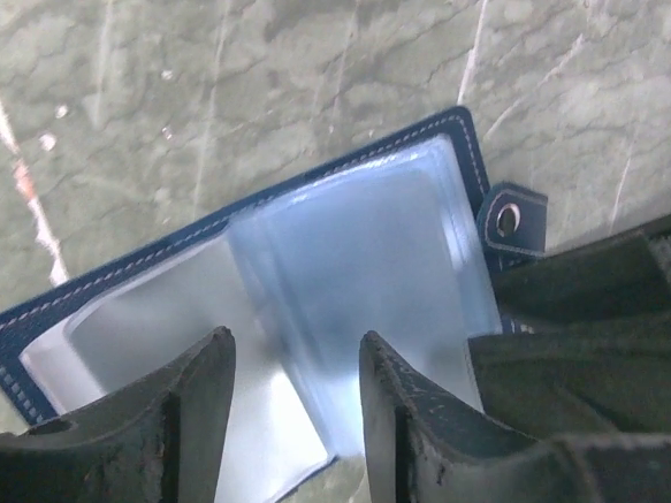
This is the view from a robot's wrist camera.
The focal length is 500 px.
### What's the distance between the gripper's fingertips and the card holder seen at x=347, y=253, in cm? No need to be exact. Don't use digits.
Three centimetres

